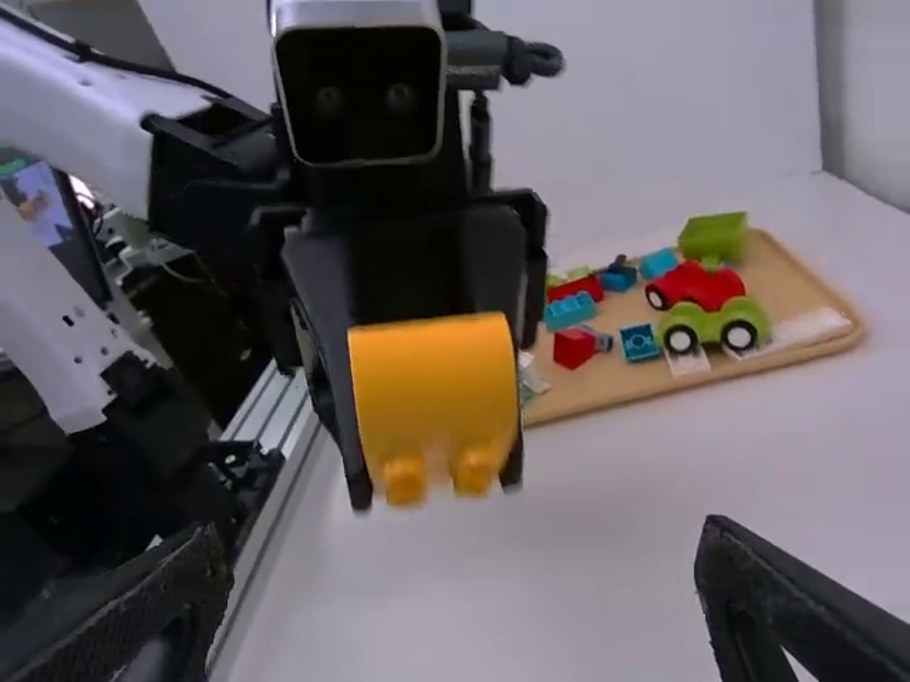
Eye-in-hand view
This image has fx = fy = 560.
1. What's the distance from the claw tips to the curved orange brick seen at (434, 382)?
3.3cm
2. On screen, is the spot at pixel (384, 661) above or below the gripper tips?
below
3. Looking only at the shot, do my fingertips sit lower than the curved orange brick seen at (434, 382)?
yes
